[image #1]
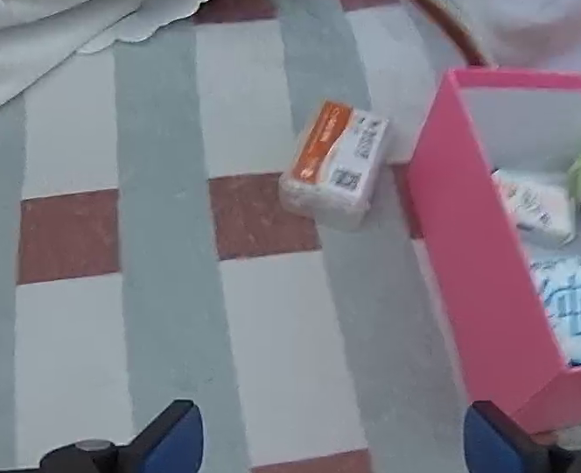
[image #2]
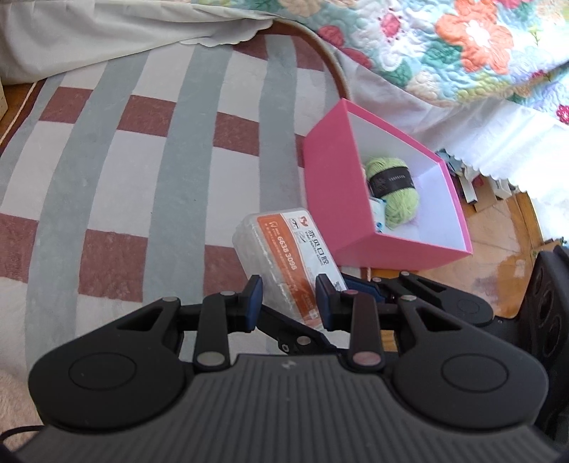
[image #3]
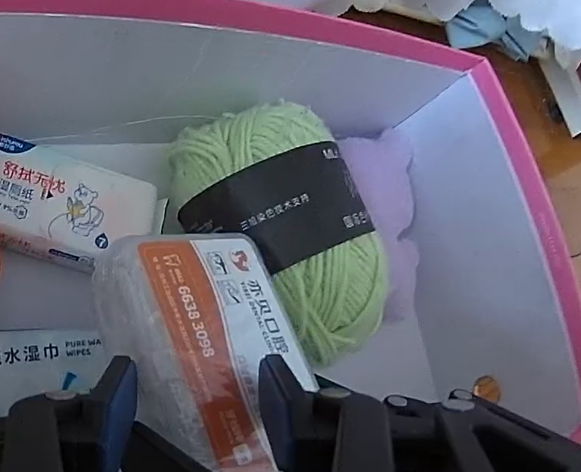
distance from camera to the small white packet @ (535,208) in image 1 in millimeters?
roughly 445 millimeters

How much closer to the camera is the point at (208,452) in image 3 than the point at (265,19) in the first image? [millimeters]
361 millimeters

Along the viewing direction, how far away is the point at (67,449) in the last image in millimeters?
roughly 92 millimeters

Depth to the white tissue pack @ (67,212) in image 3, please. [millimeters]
roughly 217 millimeters

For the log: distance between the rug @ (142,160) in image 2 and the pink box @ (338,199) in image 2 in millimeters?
roughly 242 millimeters

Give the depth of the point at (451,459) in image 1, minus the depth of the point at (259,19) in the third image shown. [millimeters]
159 millimeters

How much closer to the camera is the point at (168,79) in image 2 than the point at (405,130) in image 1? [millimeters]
162 millimeters

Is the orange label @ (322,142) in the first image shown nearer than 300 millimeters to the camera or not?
no

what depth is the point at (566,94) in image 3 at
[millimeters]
roughly 587 millimeters

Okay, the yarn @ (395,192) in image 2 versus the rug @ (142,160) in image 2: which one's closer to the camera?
the rug

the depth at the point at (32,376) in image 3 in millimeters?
roughly 181 millimeters

